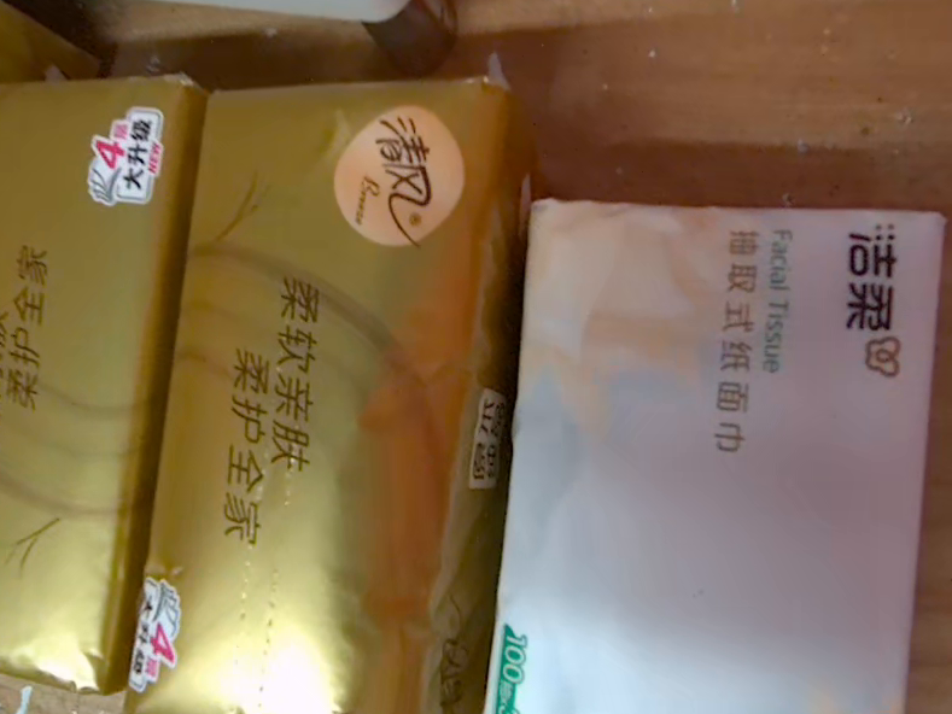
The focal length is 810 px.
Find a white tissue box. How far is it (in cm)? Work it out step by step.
Location: (730, 337)
Edges: (509, 505), (917, 546)
Apparent size = √((917 - 509)² + (546 - 505)²) = 410 px
Physical size ≈ 8.5 cm
Distance from the camera = focal length · physical size / apparent size = 810 · 8.5 / 410 = 16.8 cm
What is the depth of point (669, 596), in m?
0.175
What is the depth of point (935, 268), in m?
0.170
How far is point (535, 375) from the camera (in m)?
0.192
